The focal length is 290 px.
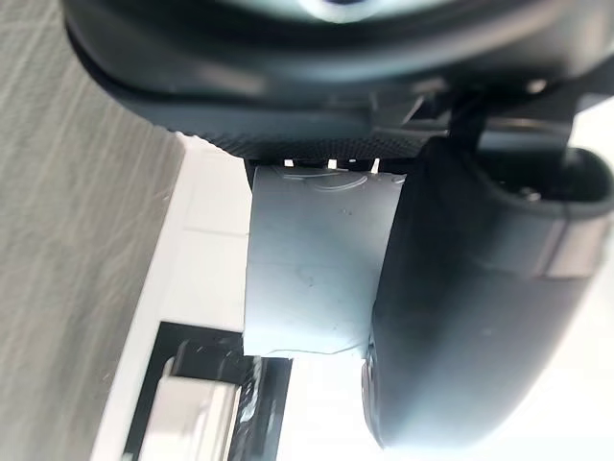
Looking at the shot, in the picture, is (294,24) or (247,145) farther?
(247,145)

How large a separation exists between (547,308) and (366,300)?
42 millimetres

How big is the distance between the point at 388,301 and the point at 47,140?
3.801 feet

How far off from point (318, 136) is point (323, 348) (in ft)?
0.19

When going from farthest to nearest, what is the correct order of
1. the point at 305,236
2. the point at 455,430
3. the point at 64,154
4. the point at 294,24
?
the point at 64,154 → the point at 305,236 → the point at 455,430 → the point at 294,24

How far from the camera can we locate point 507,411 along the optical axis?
0.198 ft

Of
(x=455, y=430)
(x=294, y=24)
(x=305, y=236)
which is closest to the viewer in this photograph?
(x=294, y=24)

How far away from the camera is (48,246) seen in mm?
878

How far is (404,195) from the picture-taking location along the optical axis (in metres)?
0.06

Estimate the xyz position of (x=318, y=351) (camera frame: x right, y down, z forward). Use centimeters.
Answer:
(-0.1, 3.1, 8.5)

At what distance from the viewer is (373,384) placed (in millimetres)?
75

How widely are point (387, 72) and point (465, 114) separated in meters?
0.01

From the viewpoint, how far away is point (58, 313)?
3.080 ft

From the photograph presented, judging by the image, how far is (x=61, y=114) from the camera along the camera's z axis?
851 mm

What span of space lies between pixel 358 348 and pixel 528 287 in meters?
0.05

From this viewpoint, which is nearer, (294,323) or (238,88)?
(238,88)

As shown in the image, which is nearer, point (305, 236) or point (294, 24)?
point (294, 24)

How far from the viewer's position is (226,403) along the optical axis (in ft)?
2.77

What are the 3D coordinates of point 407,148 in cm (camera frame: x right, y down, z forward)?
(2.1, -2.4, 7.0)

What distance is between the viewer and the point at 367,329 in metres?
0.08

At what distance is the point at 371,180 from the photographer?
0.09m

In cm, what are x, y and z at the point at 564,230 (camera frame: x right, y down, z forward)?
(3.6, -0.2, 4.2)
